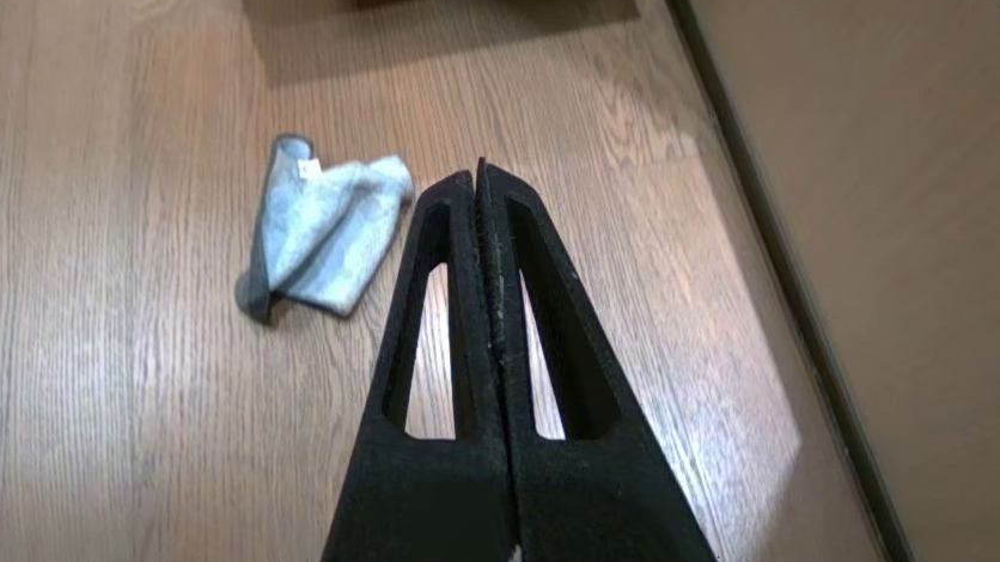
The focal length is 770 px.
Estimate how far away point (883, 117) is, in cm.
52.4
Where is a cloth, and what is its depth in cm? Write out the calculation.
Location: (329, 213)
Edge pixels: (257, 220), (384, 253)
Apparent span = sqrt((384 - 257)^2 + (253 - 220)^2) = 131 px
Real span: about 12.6 cm
Depth = focal length * real span / apparent span = 770 * 12.6 / 131 = 74.1 cm
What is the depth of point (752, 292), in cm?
72.1
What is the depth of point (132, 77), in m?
0.902
